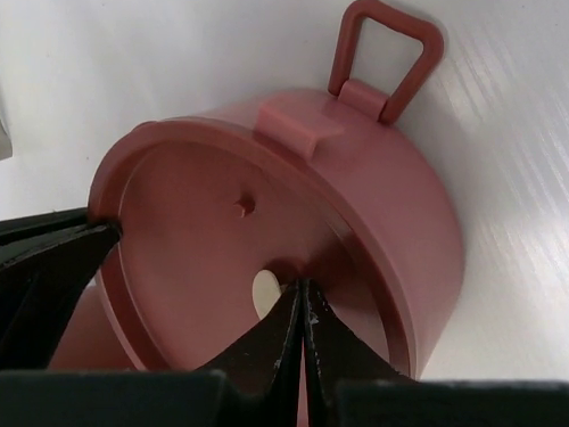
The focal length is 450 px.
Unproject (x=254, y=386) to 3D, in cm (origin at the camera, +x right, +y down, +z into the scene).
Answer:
(-0.4, 2.6, 6.6)

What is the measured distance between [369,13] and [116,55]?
149 mm

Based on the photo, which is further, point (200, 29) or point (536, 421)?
point (200, 29)

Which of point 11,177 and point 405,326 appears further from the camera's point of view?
point 11,177

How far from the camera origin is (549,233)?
158 millimetres

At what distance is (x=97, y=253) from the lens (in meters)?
0.188

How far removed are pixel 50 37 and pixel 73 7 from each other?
0.104 feet

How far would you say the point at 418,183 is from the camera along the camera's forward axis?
0.519 feet

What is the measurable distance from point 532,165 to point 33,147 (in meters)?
0.325

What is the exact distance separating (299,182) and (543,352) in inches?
5.21

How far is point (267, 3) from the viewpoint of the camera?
187 millimetres

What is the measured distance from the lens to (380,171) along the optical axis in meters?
0.145

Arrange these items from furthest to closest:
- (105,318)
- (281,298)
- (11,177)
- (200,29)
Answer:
(11,177) > (105,318) > (200,29) > (281,298)

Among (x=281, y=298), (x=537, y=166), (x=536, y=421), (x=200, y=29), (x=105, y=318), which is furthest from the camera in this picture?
(x=105, y=318)

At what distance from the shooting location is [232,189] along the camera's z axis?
151mm

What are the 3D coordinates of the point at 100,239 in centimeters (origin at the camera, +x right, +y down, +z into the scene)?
(-7.5, 1.1, 18.7)

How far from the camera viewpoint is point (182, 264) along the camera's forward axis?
18.5cm

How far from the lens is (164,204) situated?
175mm

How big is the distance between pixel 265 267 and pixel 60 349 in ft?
0.575

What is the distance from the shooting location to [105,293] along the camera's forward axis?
0.203m

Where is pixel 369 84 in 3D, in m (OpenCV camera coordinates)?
(0.034, -0.050, 0.174)

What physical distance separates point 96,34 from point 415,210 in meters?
0.204

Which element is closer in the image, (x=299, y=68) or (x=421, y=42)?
(x=421, y=42)
